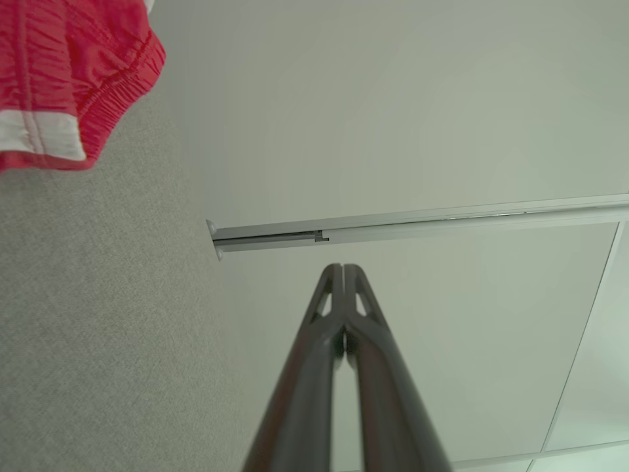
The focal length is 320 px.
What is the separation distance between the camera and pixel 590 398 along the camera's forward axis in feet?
3.414

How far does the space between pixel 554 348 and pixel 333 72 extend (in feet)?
3.383

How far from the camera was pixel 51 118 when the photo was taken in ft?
0.448

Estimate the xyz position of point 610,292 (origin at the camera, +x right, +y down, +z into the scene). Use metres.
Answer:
(0.878, 0.165, 0.840)

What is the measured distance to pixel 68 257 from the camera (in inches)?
7.59

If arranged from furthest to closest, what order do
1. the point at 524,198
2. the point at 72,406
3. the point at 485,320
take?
1. the point at 485,320
2. the point at 524,198
3. the point at 72,406

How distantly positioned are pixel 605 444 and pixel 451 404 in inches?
33.23

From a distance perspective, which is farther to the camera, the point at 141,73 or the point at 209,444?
the point at 209,444

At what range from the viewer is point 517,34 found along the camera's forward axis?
57.7 cm

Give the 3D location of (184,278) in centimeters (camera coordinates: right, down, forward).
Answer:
(-12.4, 4.2, 32.4)

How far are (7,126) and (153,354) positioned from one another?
0.591ft

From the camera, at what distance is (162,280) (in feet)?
0.933

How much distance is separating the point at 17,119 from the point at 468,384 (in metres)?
1.188

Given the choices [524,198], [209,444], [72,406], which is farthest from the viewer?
[524,198]

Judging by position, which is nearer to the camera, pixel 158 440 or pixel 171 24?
pixel 158 440

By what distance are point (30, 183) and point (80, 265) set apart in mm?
51

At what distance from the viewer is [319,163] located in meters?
0.706

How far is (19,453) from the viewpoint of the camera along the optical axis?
14.7cm

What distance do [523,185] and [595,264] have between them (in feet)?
1.179

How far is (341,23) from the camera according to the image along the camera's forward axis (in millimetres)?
590

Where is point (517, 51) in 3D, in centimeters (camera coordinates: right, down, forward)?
(39.6, -36.2, 58.9)

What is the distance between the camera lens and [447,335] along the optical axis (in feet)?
2.960

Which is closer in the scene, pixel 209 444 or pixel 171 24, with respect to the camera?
pixel 209 444
